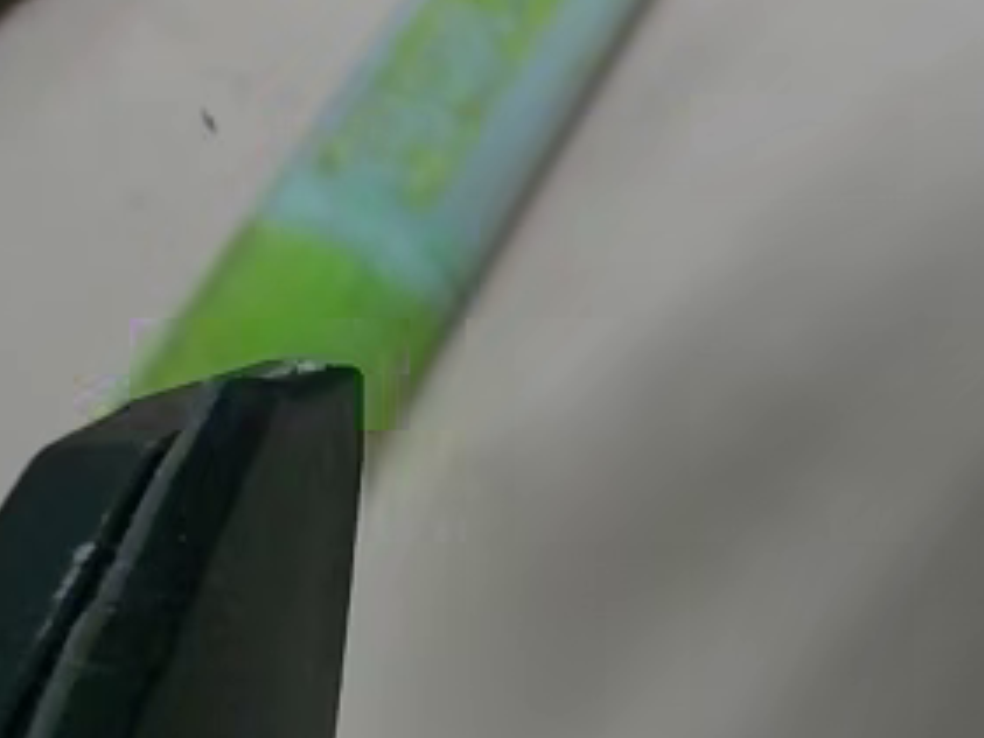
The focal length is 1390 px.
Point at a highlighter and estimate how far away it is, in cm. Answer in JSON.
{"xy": [365, 243], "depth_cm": 14.4}
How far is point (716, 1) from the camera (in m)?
0.173
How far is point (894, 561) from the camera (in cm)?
13.9
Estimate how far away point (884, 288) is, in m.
0.154
